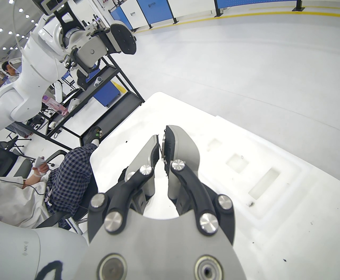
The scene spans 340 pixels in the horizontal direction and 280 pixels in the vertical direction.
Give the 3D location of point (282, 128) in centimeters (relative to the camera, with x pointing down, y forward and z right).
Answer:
(-4.3, 92.4, 90.6)

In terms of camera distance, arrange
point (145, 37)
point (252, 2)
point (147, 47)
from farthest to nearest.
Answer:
point (145, 37) → point (147, 47) → point (252, 2)

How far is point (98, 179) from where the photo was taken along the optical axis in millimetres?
629

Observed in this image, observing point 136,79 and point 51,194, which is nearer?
point 51,194

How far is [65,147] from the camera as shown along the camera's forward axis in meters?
1.051

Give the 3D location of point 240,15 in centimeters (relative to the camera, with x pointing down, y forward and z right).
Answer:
(-217.2, 209.8, 137.3)

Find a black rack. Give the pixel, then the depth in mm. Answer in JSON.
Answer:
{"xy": [124, 102], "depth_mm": 1375}

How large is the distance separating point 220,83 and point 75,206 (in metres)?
1.721

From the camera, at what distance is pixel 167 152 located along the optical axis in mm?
113

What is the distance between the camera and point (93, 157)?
0.743m

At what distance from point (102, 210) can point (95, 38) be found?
29.6 cm

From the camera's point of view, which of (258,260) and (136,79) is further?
(136,79)

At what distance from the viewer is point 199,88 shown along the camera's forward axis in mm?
1552

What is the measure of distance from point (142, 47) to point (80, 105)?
3.244 meters

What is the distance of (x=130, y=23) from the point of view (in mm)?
4417

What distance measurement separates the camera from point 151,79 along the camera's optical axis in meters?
2.197

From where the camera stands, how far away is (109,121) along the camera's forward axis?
131.0cm

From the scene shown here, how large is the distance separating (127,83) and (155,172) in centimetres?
225.6
